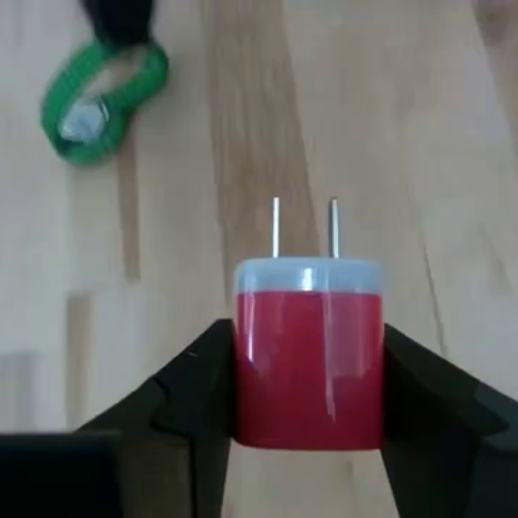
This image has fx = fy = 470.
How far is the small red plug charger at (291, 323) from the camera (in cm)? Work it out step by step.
True size ~ 2.7 cm
Opposite edges: (235, 323), (380, 323)
Size in the image = 380 - 235 = 145 px
Depth = focal length * true size / size in the image = 470 * 2.7 / 145 = 8.8 cm
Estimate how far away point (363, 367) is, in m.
0.084
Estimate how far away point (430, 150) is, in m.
0.205
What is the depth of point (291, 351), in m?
0.083
